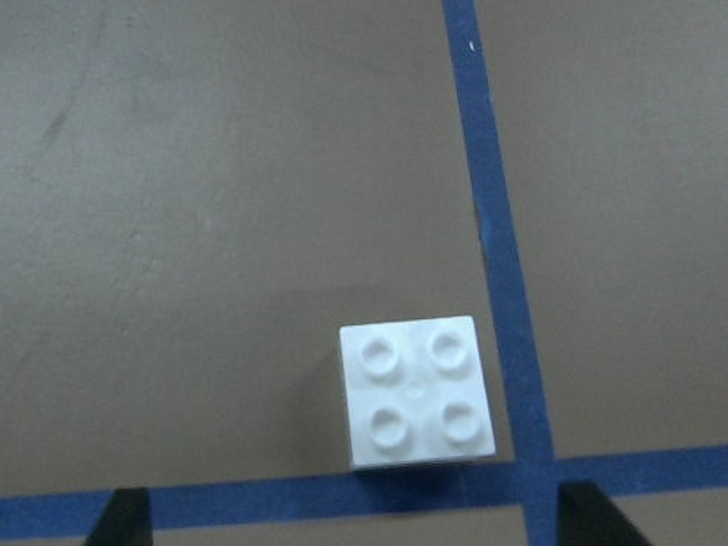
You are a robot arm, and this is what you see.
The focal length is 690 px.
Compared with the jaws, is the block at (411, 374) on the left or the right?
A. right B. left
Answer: A. right
